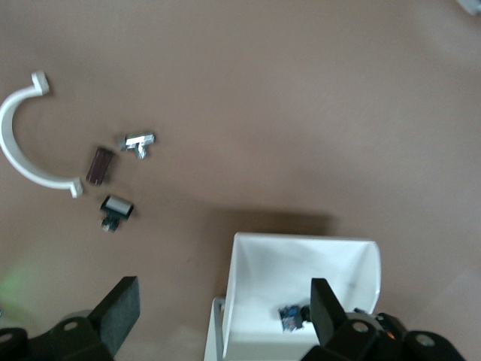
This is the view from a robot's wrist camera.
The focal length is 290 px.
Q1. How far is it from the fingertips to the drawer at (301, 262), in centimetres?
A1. approx. 38.0cm

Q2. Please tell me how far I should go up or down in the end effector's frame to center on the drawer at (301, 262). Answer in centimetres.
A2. 10.9cm down

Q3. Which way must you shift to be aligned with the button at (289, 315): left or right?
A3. right

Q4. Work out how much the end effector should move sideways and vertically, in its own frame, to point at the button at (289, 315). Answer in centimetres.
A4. 9.9cm right / 22.3cm down

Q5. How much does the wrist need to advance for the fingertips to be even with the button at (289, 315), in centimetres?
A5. approx. 37.1cm

